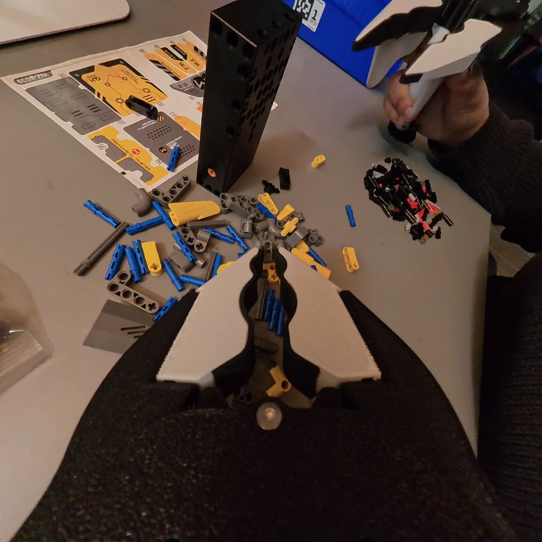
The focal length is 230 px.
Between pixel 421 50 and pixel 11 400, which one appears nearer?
pixel 11 400

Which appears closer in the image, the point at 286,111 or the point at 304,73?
the point at 286,111

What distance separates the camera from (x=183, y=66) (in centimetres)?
23.3

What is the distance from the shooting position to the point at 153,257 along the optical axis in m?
0.147

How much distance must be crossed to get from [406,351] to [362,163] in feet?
0.880

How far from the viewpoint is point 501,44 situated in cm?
17.9

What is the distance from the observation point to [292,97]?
0.279m

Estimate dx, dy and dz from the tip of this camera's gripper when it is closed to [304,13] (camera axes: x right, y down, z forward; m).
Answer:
(0.047, -0.344, 0.164)

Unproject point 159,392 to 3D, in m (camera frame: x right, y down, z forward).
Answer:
(-0.029, 0.032, 0.060)

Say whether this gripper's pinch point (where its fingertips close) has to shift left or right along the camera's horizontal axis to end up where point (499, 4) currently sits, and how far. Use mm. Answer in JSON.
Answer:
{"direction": "right", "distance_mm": 189}

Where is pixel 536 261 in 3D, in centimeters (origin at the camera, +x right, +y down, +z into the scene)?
(27.3, -0.9, 23.4)

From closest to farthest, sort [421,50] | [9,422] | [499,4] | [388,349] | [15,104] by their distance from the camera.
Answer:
[388,349] → [9,422] → [15,104] → [499,4] → [421,50]

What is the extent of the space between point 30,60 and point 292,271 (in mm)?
265

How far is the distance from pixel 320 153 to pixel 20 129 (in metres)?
0.252

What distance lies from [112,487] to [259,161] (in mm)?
232

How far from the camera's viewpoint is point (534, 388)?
171 mm

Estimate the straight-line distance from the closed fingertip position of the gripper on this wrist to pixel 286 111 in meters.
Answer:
0.207

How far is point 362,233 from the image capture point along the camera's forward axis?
0.233 m

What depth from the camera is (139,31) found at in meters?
0.230

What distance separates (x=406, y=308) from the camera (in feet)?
0.706

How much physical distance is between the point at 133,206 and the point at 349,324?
15.6 centimetres

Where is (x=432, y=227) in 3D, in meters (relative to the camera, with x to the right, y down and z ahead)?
(0.194, -0.052, 0.272)

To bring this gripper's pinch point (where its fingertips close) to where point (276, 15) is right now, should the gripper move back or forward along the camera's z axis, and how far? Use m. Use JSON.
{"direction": "back", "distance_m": 0.038}

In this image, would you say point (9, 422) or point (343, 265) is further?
point (343, 265)

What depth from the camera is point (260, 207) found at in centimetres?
18.2

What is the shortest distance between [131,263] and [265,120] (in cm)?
14.2

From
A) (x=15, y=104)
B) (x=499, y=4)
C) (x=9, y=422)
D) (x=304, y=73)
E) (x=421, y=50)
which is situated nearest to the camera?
(x=9, y=422)
